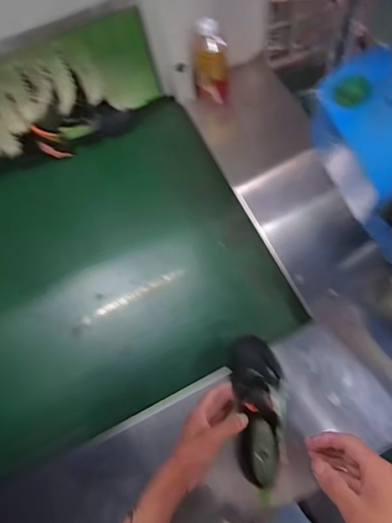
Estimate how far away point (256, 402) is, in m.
0.567
